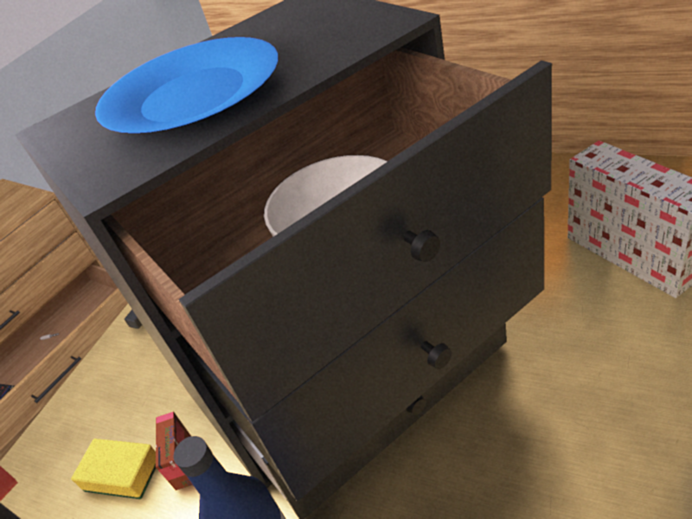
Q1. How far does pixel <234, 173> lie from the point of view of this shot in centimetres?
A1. 67.7

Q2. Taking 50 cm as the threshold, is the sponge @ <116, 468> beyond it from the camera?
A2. Yes

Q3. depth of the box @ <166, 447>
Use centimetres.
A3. 82.9

